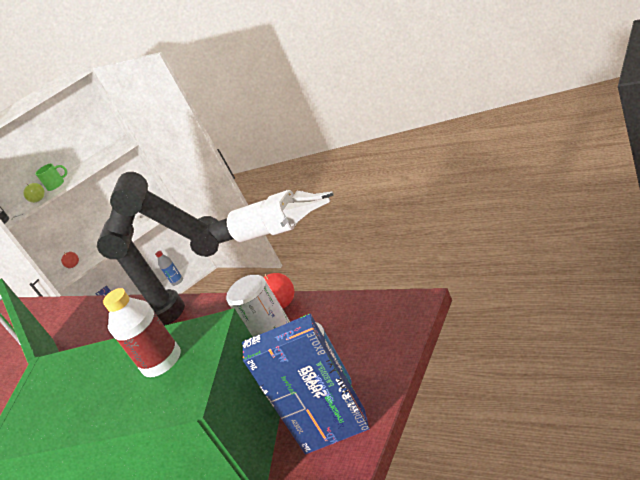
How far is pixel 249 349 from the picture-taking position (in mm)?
947

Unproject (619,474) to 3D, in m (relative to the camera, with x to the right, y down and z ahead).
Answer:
(0.700, 0.548, 1.807)

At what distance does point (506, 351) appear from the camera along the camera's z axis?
7.355ft

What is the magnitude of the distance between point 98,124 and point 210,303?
1.78 meters

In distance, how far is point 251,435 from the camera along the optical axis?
101.5 centimetres

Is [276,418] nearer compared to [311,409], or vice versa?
[311,409]

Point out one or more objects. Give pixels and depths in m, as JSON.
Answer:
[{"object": "can", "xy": [256, 304], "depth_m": 1.159}, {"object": "box", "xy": [305, 384], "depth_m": 0.967}]

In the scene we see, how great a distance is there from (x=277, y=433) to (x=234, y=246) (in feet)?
6.68

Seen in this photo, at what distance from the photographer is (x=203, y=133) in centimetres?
270.9

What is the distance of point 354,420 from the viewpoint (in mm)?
1011

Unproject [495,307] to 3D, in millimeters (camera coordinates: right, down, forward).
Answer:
(545, 210, 2400)

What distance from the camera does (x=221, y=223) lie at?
1.38 meters

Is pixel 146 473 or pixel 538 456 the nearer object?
pixel 146 473

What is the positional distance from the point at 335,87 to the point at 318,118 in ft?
0.61

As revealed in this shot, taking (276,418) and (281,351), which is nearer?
(281,351)

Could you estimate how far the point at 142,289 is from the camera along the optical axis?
137.8 cm

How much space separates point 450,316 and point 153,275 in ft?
4.25

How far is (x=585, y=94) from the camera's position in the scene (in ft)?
10.31
